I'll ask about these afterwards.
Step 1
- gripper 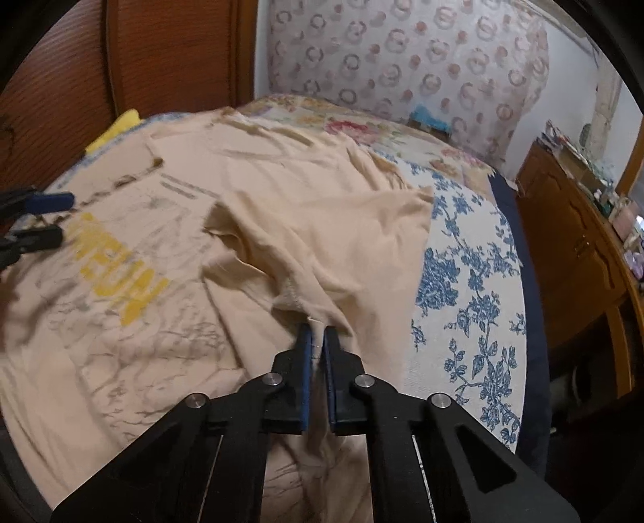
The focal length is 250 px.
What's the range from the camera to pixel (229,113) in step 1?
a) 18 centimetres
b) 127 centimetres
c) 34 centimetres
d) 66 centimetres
c) 34 centimetres
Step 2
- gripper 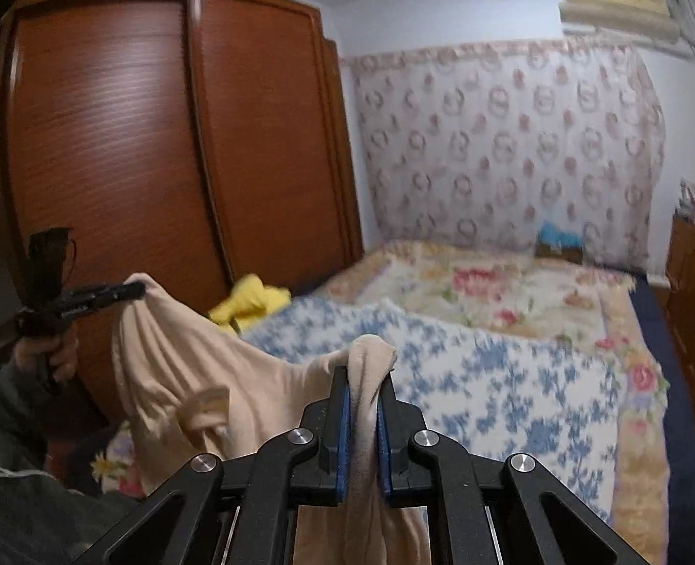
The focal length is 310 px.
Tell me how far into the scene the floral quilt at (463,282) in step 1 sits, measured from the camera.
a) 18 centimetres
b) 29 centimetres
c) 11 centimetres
a) 18 centimetres
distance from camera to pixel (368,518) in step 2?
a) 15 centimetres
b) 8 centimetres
b) 8 centimetres
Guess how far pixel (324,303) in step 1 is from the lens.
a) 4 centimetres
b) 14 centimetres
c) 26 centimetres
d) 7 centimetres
b) 14 centimetres
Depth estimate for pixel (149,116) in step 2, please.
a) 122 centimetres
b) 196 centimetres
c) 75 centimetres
c) 75 centimetres
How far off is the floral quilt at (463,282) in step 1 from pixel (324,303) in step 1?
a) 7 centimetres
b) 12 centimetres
b) 12 centimetres
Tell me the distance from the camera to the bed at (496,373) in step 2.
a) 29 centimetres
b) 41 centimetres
b) 41 centimetres
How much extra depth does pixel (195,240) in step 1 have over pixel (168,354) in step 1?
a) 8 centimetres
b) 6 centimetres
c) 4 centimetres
b) 6 centimetres
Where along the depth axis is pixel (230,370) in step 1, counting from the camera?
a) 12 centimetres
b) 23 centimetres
a) 12 centimetres
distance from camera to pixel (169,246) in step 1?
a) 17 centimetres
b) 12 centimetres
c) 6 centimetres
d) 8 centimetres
a) 17 centimetres
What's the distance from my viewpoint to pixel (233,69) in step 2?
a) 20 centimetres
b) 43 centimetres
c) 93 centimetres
c) 93 centimetres
